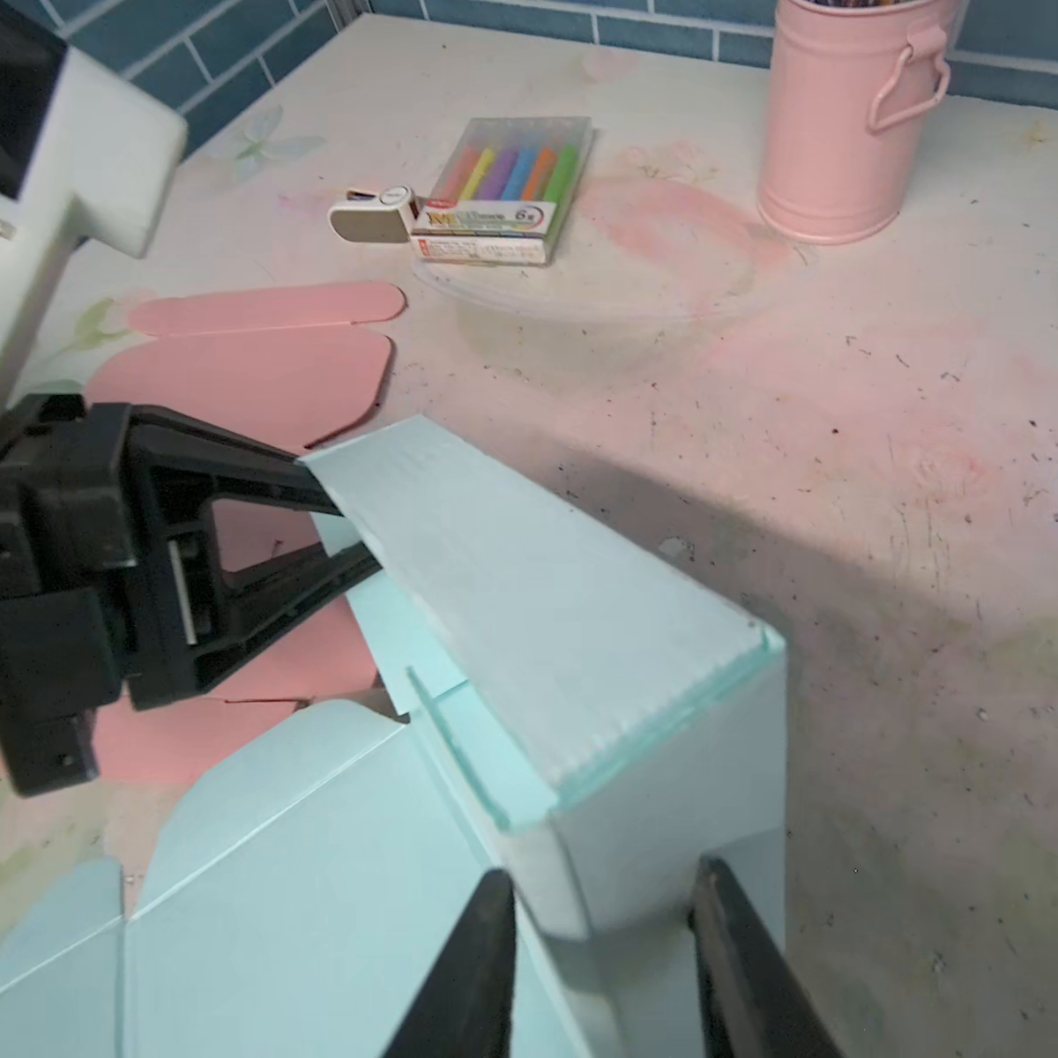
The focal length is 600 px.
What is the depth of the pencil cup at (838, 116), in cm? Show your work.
Physical size ≈ 8.3 cm
Edge pixels: (769, 109), (922, 125)
Size in pixels = √((922 − 769)² + (125 − 109)²) = 154 px
Distance from the camera = focal length × physical size ÷ size in pixels = 600 × 8.3 ÷ 154 = 32.3 cm
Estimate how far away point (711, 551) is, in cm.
29.5
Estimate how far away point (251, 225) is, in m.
0.482
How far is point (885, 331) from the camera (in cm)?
34.4
